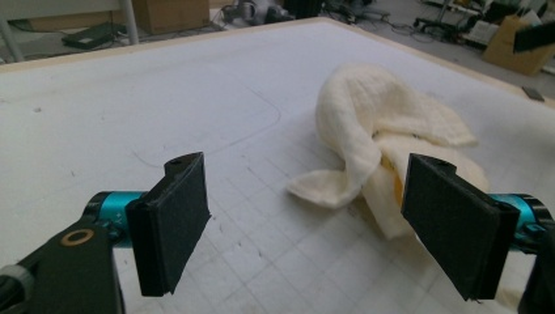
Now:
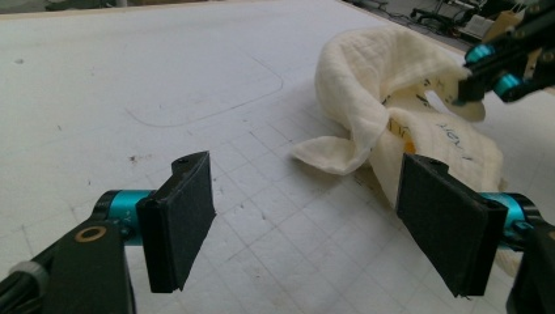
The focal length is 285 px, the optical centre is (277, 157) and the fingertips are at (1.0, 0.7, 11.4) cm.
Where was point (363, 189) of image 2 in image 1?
[357, 221]
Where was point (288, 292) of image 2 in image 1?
out of view
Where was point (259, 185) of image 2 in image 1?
[256, 221]
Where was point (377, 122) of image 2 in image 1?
[370, 161]
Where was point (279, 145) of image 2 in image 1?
[275, 180]
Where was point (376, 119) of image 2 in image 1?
[369, 158]
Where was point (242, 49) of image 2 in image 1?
[242, 82]
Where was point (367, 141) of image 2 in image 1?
[358, 179]
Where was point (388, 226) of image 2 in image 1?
[380, 259]
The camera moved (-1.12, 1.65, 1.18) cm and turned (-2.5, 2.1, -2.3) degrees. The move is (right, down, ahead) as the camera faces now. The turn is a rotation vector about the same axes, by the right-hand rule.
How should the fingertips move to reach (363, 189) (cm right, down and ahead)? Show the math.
Match in image 1: (357, 221)
Lens distortion: small
Without the rotation = (357, 221) rotated by (2.5, -2.1, 2.3) degrees = (343, 210)
Disparity in y = 210 - 189 = 21 px
Pixels from centre = 210 - 157 = 53 px
Depth = (focal length * move down - pixels from centre * move ahead) / disparity = (285 * 1.65 - 53 * 1.18) / 21 = (470.25 - 62.54) / 21 = 407.71 / 21 = 19.4 cm
Right of the camera = (x - centre x) * depth / focal length = (363 - 277) * 19.4 / 285 = 5.9 cm
Down from the camera = (y - centre y) * depth / focal length = (189 - 157) * 19.4 / 285 = 2.2 cm
Offset = (right, down, depth) - fingertips = (5.9, 2.2, 19.4) - (1.0, 0.7, 11.4) = (4.9, 1.5, 8.0) cm
Between the fingers? no
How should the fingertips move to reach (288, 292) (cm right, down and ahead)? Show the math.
Match in image 1: out of view, so can't triangulate
Depth: about 13.4 cm
Right of the camera = (x - centre x) * depth / focal length = (288 - 277) * 13.4 / 285 = 0.5 cm
Down from the camera = (y - centre y) * depth / focal length = (292 - 157) * 13.4 / 285 = 6.3 cm
Offset = (right, down, depth) - fingertips = (0.5, 6.3, 13.4) - (1.0, 0.7, 11.4) = (-0.5, 5.6, 2.0) cm
Between the fingers? no
